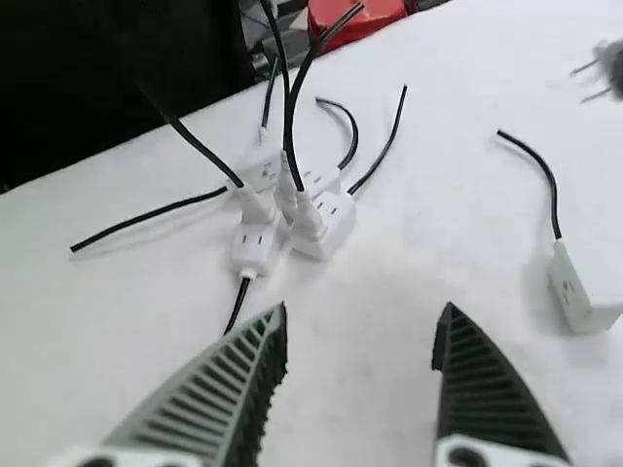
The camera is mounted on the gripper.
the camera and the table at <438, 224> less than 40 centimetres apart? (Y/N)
Y
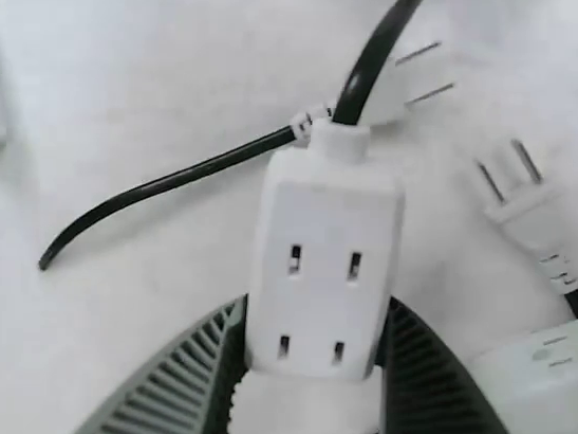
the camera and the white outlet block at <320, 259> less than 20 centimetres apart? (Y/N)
Y
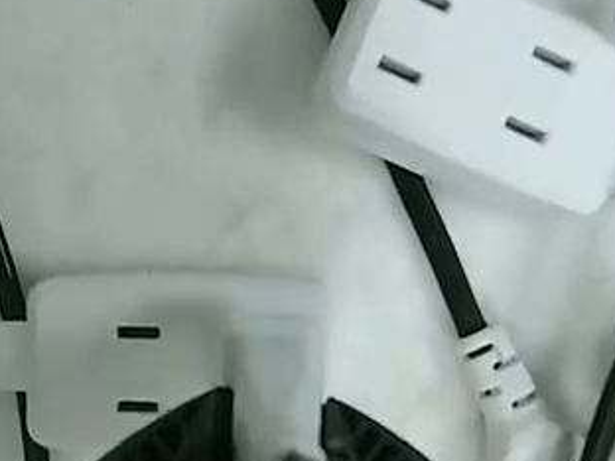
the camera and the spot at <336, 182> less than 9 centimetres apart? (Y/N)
N
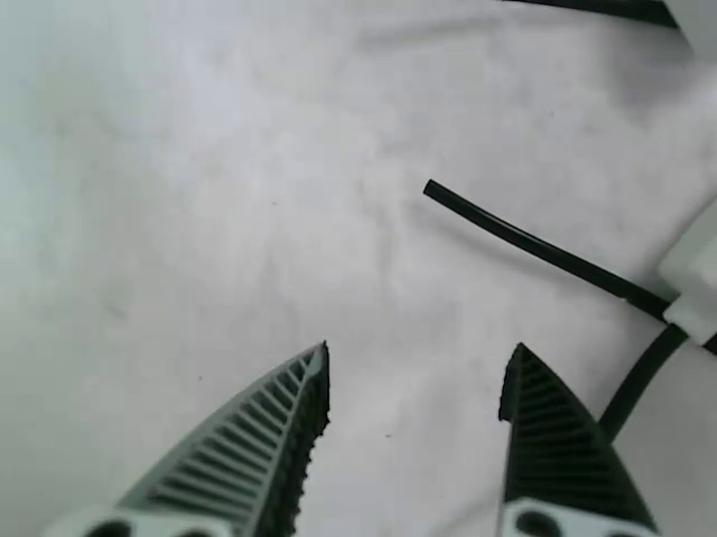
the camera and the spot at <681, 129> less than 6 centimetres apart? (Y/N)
N
